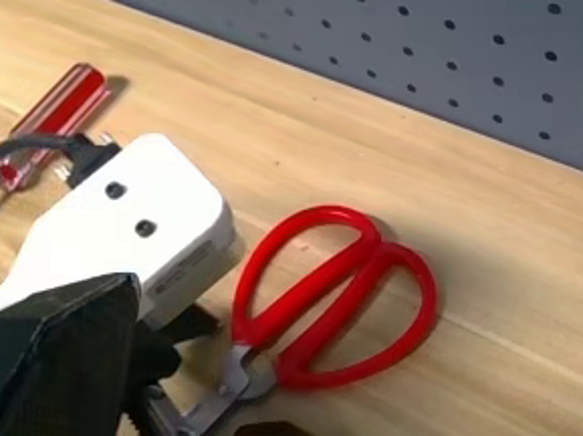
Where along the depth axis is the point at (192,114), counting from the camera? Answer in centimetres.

Around 45.5 cm.

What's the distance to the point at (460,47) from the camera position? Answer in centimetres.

Depth: 39.6 cm.

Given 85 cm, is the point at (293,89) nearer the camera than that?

yes

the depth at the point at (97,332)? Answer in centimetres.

That's 8.9 cm.

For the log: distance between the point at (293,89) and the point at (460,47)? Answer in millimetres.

99 mm

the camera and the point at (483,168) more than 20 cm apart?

yes

